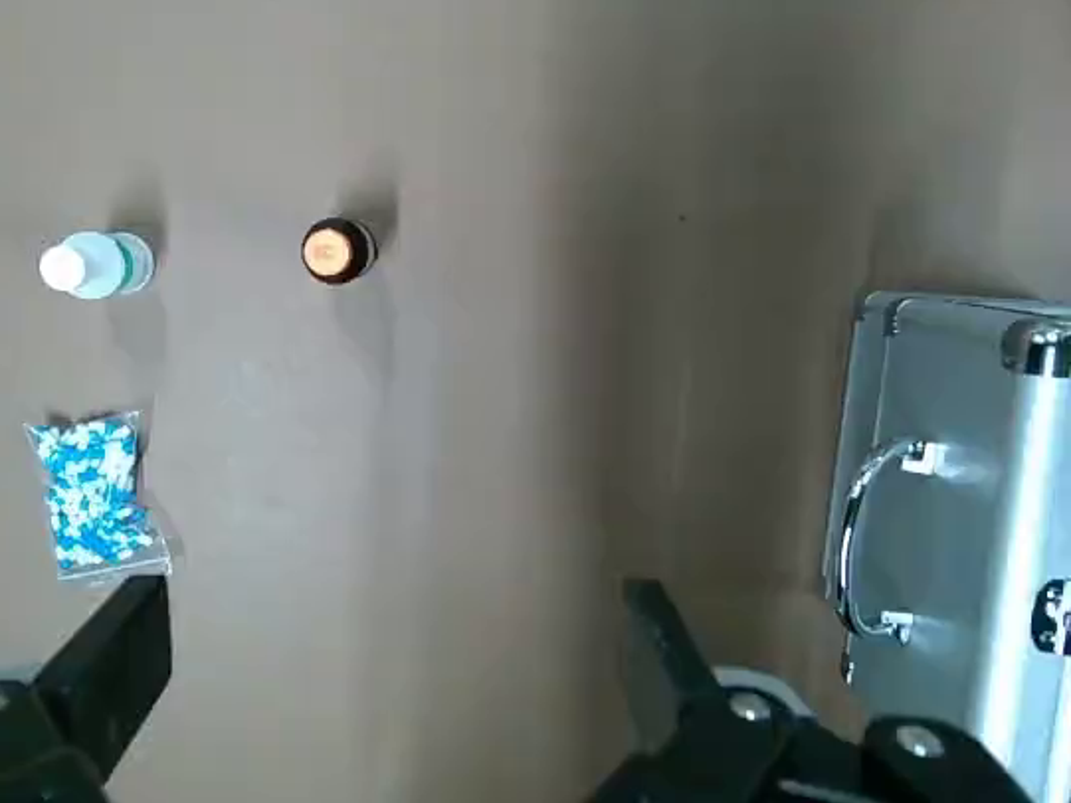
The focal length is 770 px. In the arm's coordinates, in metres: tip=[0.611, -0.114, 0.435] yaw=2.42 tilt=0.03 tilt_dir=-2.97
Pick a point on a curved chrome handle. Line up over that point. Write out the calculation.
Curved chrome handle: at (887, 625)
Going straight down, the gripper lands at: (430, 346)
Offset right in the image ≈ 0.250 m
Offset up in the image ≈ -0.133 m
Image right, in the arm's axes = (cos(yaw), sin(yaw)) = (cos(2.42), sin(2.42)) = (-0.751, 0.661)
Image up, in the arm's axes = (-sin(yaw), cos(yaw)) = (-0.661, -0.751)
Move = offset right × image right + offset up × image up = 0.250 × (-0.751, 0.661) + (-0.133) × (-0.661, -0.751) = (-0.100, 0.265) m
New position = tip + move = (0.611, -0.114) + (-0.100, 0.265) = (0.511, 0.151) m
Length of the move = √((-0.100)² + 0.265²) = 0.283 m
Lined up already (within 0.02 m)? 0.283 ≥ 0.02, so no
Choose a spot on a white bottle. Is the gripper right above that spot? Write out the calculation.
White bottle: at (92, 266)
Going straight down, the gripper lands at: (430, 346)
Offset right in the image ≈ -0.219 m
Offset up in the image ≈ 0.064 m
Image right, in the arm's axes = (cos(yaw), sin(yaw)) = (cos(2.42), sin(2.42)) = (-0.751, 0.661)
Image up, in the arm's axes = (-sin(yaw), cos(yaw)) = (-0.661, -0.751)
Move = offset right × image right + offset up × image up = -0.219 × (-0.751, 0.661) + 0.064 × (-0.661, -0.751) = (0.122, -0.193) m
New position = tip + move = (0.611, -0.114) + (0.122, -0.193) = (0.733, -0.307) m
Length of the move = √(0.122² + (-0.193)²) = 0.228 m
Lined up (within 0.02 m)? 0.228 ≥ 0.02, so no
